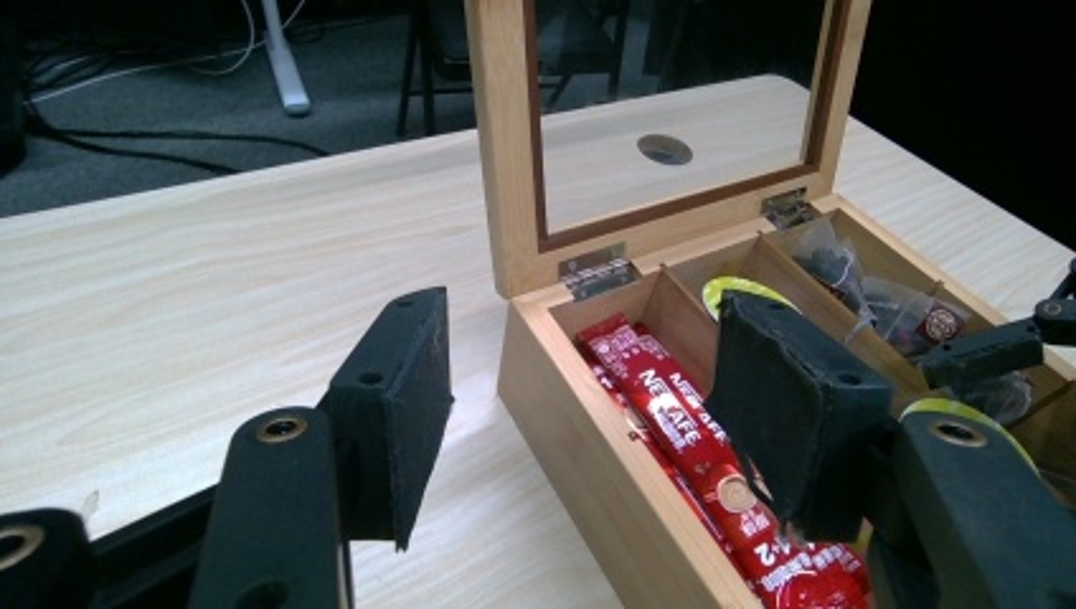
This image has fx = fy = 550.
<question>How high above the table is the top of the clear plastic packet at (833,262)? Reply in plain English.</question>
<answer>It reaches 80 millimeters.</answer>
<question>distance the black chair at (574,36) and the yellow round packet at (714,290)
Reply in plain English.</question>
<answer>roughly 131 millimeters</answer>
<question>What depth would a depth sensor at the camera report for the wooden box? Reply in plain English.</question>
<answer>Somewhere near 270 millimeters.</answer>
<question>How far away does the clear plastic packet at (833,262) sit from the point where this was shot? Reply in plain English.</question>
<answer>Somewhere near 293 millimeters.</answer>
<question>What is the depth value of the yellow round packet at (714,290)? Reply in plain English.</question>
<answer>The yellow round packet at (714,290) sits about 265 millimeters away.</answer>
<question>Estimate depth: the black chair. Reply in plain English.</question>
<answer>About 217 millimeters.</answer>
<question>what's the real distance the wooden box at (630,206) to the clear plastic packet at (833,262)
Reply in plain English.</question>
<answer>Around 118 millimeters, point to point.</answer>
